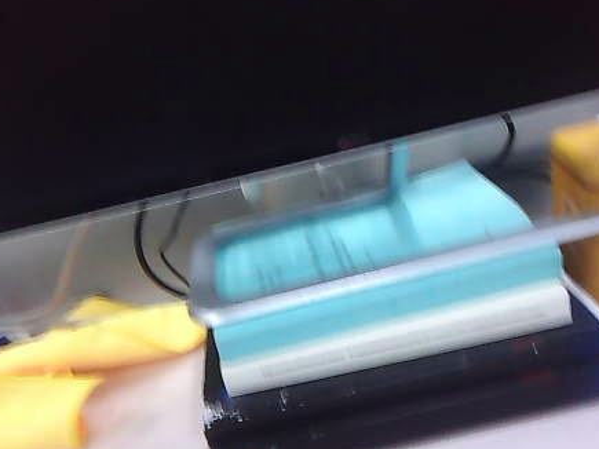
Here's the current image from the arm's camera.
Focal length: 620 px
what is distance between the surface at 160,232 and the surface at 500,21 0.374m
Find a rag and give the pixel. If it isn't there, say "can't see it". 21,394
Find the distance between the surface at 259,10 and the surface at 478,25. 0.152m
